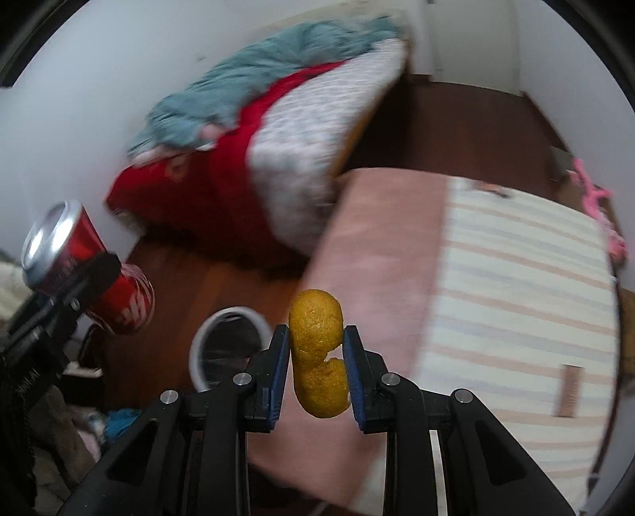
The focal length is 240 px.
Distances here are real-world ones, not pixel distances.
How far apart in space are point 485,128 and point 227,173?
4.932 ft

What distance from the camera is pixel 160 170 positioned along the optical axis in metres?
0.77

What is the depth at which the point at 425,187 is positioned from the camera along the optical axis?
395mm

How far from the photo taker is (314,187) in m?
0.53

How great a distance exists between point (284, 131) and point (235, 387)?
61.9cm

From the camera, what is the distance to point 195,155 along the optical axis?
0.65 meters

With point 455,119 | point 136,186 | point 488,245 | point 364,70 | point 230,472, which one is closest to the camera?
point 230,472

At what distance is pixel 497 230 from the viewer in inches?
12.14

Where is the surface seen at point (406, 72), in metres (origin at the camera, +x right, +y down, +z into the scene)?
(0.814, -1.771, 1.557)

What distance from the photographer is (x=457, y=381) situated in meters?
0.23

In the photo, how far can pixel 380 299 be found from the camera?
320 mm

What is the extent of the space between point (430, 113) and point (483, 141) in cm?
44.9

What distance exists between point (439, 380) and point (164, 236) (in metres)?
1.65

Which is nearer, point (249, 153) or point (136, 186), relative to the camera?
point (249, 153)

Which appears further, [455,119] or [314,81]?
[455,119]

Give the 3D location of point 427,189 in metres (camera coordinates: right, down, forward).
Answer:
(0.200, -0.144, 0.392)

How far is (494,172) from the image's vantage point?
88.4 cm

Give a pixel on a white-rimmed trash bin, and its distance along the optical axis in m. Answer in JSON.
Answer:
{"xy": [222, 345], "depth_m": 0.648}
